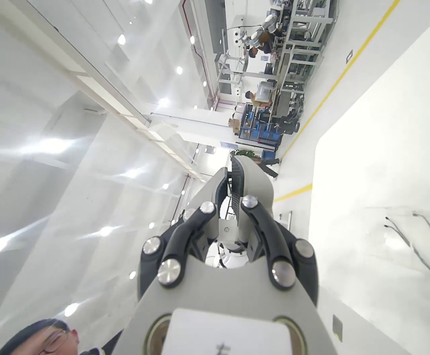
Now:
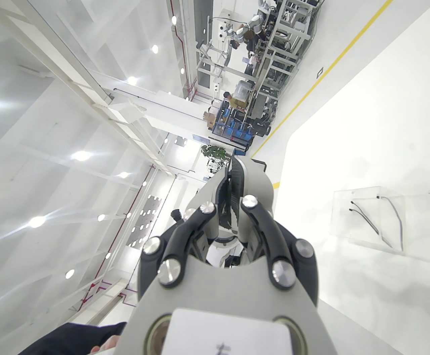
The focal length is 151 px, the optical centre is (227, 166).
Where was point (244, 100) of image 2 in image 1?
[267, 100]
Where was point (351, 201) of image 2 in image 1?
[386, 217]
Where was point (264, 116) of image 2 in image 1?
[291, 112]
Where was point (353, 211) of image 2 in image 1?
[388, 227]
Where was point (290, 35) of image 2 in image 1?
[309, 24]
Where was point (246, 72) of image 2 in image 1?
[266, 72]
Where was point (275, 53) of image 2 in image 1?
[295, 47]
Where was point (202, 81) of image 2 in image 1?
[223, 89]
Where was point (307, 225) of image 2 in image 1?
[343, 238]
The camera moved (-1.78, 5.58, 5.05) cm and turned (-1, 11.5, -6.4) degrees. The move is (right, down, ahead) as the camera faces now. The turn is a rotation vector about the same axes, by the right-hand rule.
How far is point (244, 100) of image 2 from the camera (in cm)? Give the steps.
Match in image 1: (267, 100)
Lens distortion: small
With the camera's turn undone = (267, 100) rotated by (1, -11.5, 6.4) degrees = (243, 102)
Disparity in y = 102 - 100 = 2 px, too small to triangulate
Estimated depth ≈ 438.1 cm
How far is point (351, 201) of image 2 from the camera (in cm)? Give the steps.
Match in image 1: (386, 217)
Lens distortion: small
With the camera's turn undone = (386, 217) rotated by (1, -11.5, 6.4) degrees = (327, 219)
Disparity in x = 327 - 351 = -24 px
Pixels from centre = 327 - 227 = 100 px
Depth = (focal length * move right - pixels from centre * move ahead) / disparity = (151 * (-1.78) - 100 * 5.05) / (-24) = (-268.78 - 505) / (-24) = -773.78 / (-24) = 32.2 cm
